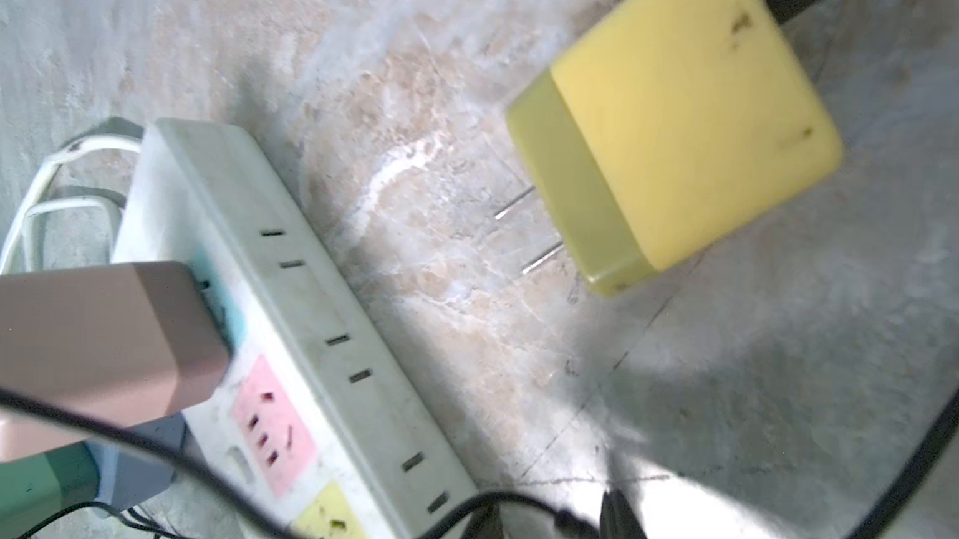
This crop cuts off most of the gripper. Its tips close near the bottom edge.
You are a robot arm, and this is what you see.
end effector tip to the pink adapter near (90,353) distance: 12 cm
TCP lateral offset to the strip near (324,329): 7 cm to the left
TCP to the strip near (324,329) along tool axis: 5 cm
the yellow adapter near (673,113) height off gripper centerline, wrist view: 8 cm up
the yellow adapter near (673,113) horizontal side vs hand: Right
the yellow adapter near (673,113) observed depth: 7 cm
